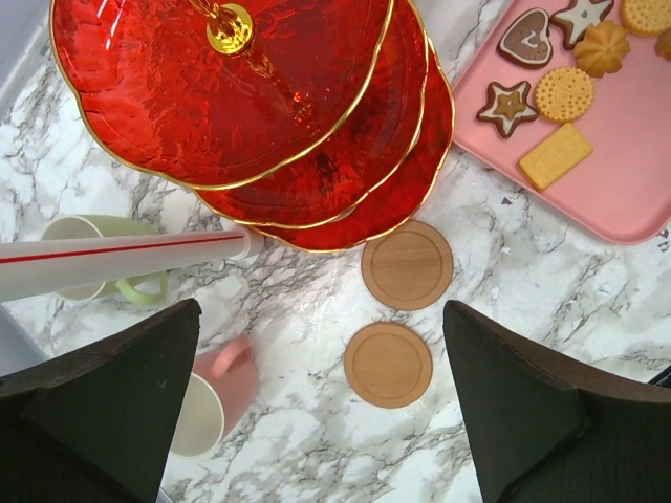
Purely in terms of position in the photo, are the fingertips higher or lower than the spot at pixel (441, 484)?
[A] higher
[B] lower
A
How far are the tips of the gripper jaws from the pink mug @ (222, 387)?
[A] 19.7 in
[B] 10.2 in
B
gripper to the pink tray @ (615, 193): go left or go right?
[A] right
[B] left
A
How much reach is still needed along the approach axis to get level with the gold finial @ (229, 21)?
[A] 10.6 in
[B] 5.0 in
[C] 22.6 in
B
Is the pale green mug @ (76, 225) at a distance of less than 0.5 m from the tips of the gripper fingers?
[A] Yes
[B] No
A
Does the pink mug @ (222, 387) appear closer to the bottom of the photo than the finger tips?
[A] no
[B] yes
B
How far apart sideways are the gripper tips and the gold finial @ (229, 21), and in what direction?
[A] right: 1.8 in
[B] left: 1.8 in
B
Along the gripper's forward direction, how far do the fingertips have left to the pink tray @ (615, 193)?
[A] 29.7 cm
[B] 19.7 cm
B
